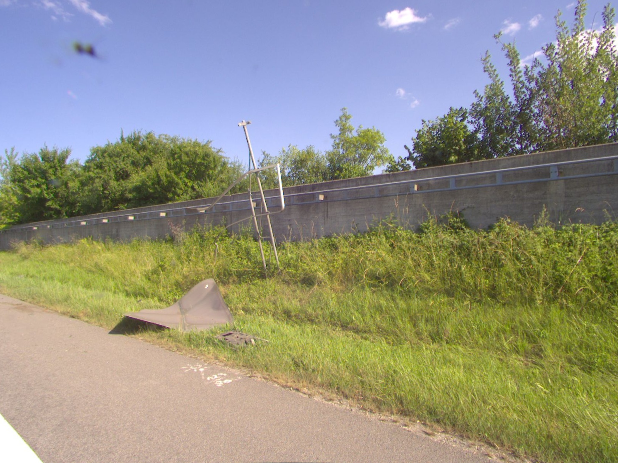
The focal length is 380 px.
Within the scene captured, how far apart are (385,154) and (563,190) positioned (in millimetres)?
6821

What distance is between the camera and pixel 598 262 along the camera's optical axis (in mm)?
5777

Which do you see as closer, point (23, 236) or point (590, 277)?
point (590, 277)

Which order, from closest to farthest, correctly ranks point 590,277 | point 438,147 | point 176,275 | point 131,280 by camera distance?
point 590,277, point 438,147, point 176,275, point 131,280

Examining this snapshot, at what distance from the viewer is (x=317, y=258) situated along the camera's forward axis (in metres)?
8.57

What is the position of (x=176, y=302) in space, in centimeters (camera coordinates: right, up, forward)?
(-316, -162, 885)

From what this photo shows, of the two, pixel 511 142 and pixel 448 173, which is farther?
pixel 511 142

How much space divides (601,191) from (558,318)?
2.59 meters

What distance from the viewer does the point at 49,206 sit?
25560 millimetres

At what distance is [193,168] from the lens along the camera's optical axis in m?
16.5

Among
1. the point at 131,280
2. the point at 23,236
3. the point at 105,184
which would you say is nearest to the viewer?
the point at 131,280

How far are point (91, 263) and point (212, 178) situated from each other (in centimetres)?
605

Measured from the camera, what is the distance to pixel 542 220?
275 inches

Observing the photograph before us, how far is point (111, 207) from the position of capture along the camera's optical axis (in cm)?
1979

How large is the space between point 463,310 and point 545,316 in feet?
3.56

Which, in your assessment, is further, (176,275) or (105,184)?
(105,184)

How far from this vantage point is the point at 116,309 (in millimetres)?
7372

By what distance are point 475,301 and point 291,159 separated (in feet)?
24.2

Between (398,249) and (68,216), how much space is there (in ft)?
78.4

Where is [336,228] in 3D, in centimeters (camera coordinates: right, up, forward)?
(68, 7, 978)

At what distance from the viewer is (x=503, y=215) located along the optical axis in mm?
7434

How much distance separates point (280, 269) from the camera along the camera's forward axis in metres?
9.01

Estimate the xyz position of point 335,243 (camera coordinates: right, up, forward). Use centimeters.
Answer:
(62, -29, 916)
